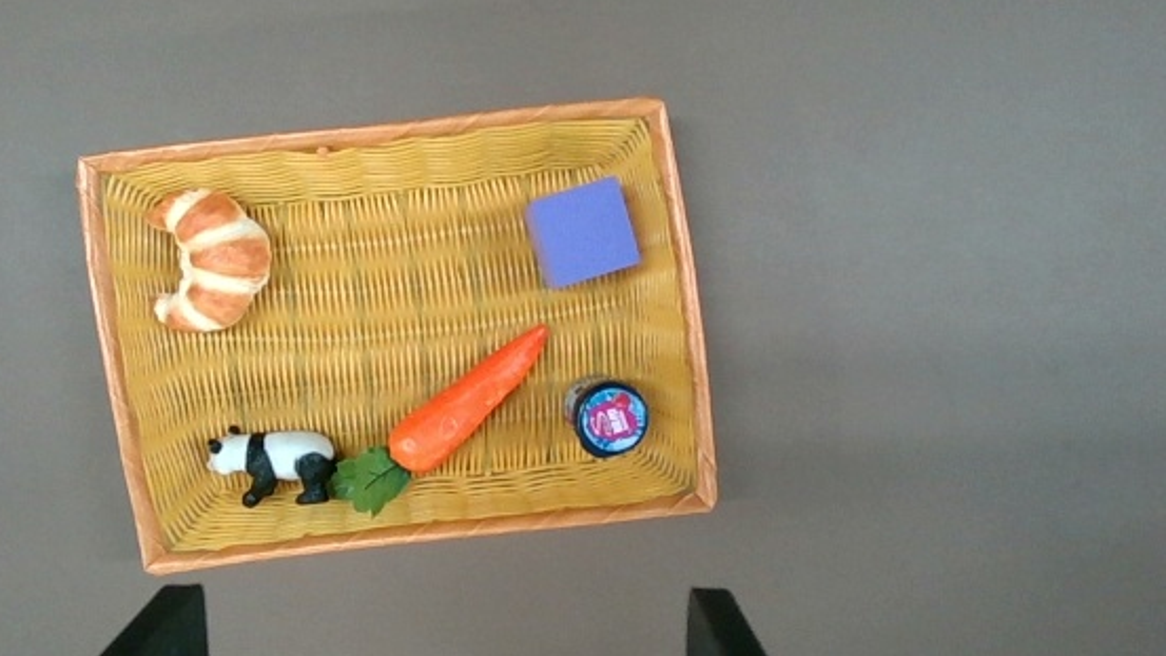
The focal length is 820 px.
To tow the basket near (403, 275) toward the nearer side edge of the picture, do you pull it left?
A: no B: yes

B: yes

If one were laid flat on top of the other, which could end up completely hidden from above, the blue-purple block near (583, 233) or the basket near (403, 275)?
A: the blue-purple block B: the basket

A: the blue-purple block

